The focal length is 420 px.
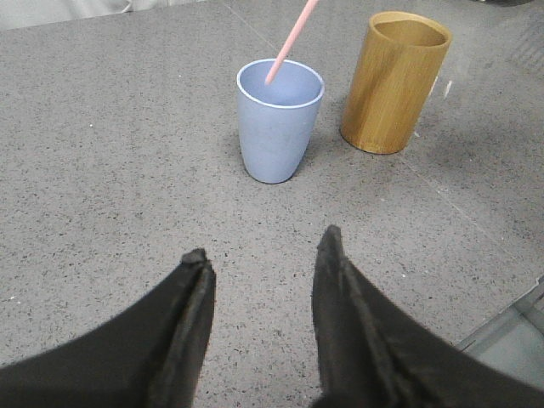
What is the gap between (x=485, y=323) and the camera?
0.343 metres

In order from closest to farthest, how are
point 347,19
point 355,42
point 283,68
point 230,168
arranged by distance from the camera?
point 283,68, point 230,168, point 355,42, point 347,19

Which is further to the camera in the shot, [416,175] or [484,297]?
[416,175]

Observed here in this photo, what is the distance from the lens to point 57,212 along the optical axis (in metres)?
0.379

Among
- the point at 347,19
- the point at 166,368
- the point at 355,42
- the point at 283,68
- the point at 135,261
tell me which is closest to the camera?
the point at 166,368

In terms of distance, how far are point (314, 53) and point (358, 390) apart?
59.9 cm

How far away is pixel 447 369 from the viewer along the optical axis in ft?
0.217

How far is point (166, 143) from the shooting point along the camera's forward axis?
458 mm

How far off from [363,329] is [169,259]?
0.294 metres

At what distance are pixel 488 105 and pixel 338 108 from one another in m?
0.212

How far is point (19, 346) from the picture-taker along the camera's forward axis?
295mm

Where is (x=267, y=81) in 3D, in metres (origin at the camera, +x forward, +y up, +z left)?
(0.388, 0.097, 0.005)

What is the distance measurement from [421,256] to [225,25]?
477 millimetres

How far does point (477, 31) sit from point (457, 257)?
0.524 meters

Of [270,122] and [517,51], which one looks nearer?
[270,122]

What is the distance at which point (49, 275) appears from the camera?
1.100 ft

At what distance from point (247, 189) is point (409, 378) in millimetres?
358

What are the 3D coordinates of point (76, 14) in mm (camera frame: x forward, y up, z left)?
(630, 257, 294)

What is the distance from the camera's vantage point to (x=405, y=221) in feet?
1.349

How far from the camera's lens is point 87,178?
41.2cm

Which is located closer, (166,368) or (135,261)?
(166,368)

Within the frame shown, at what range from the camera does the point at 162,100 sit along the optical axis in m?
0.512

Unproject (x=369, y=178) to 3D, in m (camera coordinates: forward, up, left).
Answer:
(0.449, 0.007, -0.104)
